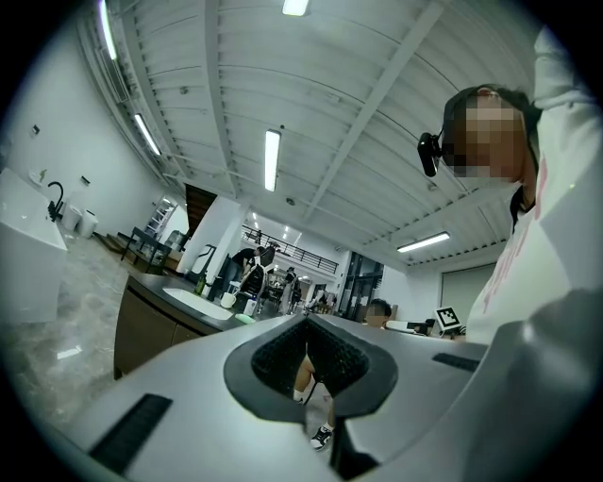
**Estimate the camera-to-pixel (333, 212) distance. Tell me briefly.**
Somewhere near 3.09 m.

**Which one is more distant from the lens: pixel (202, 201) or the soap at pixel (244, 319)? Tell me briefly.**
Pixel (202, 201), I'd say.

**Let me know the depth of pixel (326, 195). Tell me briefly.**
2.67 m from the camera.

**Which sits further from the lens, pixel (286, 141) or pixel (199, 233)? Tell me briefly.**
Pixel (199, 233) is deeper.

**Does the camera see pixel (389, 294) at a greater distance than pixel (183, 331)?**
yes

